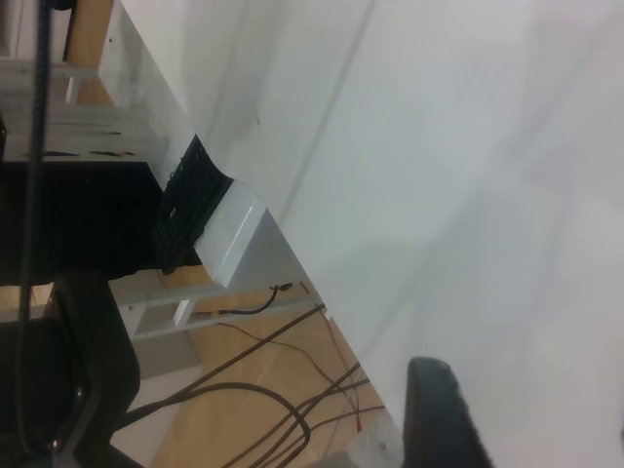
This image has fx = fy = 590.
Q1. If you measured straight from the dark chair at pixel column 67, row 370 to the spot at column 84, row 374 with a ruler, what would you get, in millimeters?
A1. 16

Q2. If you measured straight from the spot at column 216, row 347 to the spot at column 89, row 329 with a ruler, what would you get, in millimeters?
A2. 1668

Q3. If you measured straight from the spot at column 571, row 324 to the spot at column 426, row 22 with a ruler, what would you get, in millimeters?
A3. 147

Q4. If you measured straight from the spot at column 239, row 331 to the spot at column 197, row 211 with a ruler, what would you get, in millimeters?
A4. 874

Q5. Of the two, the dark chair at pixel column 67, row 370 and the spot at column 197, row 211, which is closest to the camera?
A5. dark chair at pixel column 67, row 370

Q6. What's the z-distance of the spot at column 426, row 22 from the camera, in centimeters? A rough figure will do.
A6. 27

